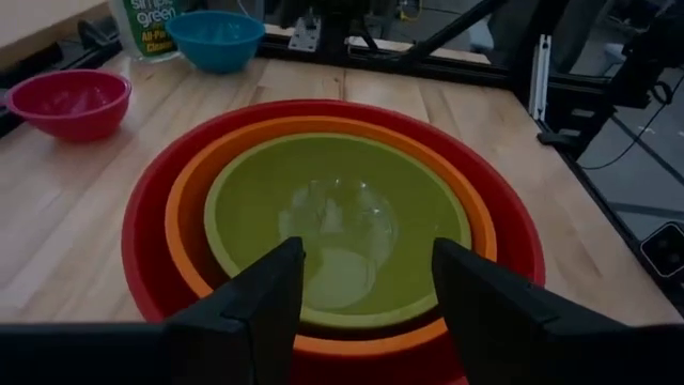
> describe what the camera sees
Nested bowls sit on a wooden tabletop in front of black gripper fingers, with two smaller bowls and a cleaner bottle further back.
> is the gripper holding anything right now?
no, the fingers are open
> Find the depth of the lime green bowl @ column 342, row 209. Give it in centimeters.
30.6 centimeters.
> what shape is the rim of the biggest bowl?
Its rim is round.
> delta depth the surface at column 249, row 60 vs the orange bowl @ column 184, row 231? Give it in centimeters.
36.4 centimeters.
